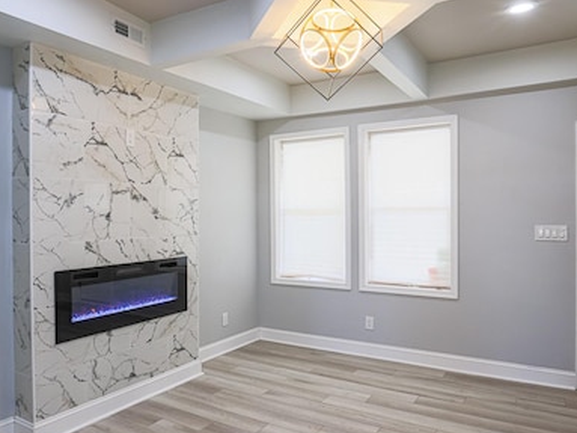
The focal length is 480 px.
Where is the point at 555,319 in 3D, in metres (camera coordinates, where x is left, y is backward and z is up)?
(-2.17, -4.36, -0.86)

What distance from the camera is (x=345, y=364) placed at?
185 inches

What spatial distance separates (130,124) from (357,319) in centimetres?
299

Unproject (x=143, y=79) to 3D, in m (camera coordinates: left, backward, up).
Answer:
(1.13, -3.67, 1.07)

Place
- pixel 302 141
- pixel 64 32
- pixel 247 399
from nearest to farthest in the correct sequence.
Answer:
1. pixel 64 32
2. pixel 247 399
3. pixel 302 141

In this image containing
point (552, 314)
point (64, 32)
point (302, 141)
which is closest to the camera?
point (64, 32)

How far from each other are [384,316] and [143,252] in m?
2.53

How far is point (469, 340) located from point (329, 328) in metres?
1.32

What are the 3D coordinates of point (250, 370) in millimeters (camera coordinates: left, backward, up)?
(358, -4412, -1428)

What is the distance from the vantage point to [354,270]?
5.09 metres

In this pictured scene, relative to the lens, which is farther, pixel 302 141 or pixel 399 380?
pixel 302 141

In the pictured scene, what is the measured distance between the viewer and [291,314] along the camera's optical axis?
17.7ft

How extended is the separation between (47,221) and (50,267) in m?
0.30

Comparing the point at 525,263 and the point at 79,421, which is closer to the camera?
the point at 79,421

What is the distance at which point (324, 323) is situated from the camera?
17.1 feet

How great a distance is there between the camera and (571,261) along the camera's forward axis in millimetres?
4327

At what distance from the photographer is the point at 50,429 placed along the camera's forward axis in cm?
282

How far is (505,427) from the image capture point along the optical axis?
11.3 ft

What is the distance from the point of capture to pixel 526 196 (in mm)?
4466

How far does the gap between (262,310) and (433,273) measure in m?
1.87

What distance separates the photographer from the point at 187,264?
4143 millimetres

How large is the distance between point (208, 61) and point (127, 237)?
62.3 inches

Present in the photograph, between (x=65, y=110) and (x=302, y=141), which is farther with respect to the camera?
(x=302, y=141)
